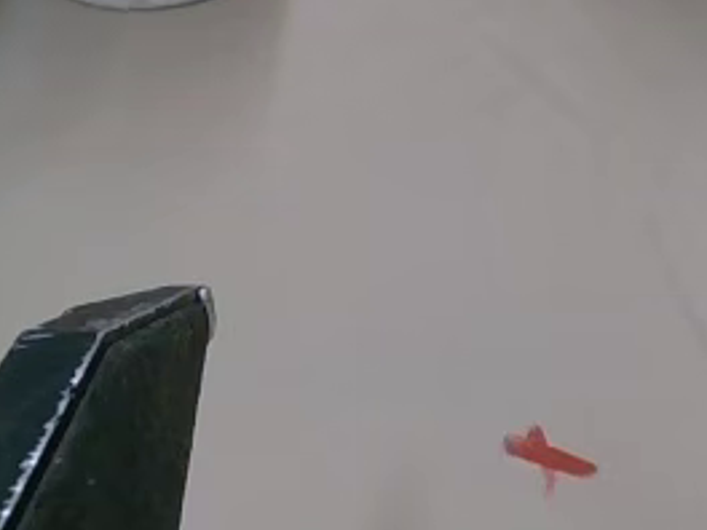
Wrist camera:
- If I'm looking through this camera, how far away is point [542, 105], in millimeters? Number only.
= 243
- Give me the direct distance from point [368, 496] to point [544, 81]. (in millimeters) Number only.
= 112
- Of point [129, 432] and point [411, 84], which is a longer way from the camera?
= point [411, 84]
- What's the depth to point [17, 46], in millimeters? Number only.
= 260
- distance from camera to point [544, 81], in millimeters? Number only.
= 247
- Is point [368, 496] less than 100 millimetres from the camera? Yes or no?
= No
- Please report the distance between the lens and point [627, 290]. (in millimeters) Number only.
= 210
